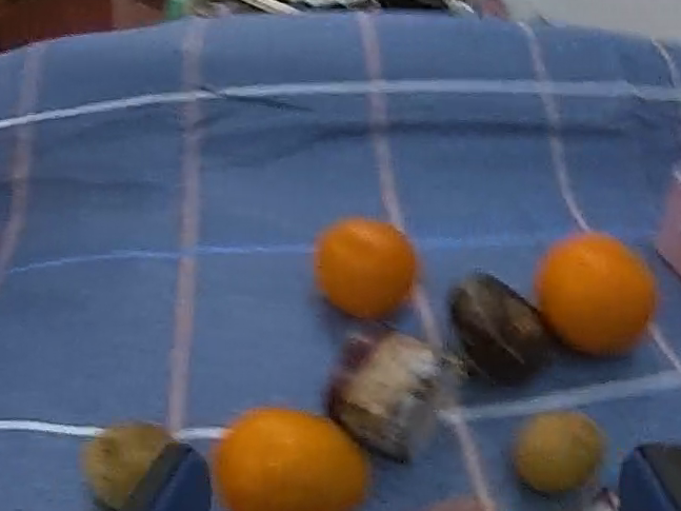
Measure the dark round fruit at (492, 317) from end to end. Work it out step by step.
Real size ~ 4.0 cm
Edge pixels: (471, 275), (524, 381)
Size in the image = sqrt((524 - 471)**2 + (381 - 275)**2) = 119 px
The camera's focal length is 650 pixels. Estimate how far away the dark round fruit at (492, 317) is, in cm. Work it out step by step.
Distance = focal length * real size / size in the image = 650 * 4.0 / 119 = 21.8 cm
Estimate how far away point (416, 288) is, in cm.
25.7
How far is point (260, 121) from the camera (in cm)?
29.6
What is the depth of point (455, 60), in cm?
32.2
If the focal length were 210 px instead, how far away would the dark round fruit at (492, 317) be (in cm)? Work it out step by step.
Distance = focal length * real size / size in the image = 210 * 4.0 / 119 = 7.1 cm
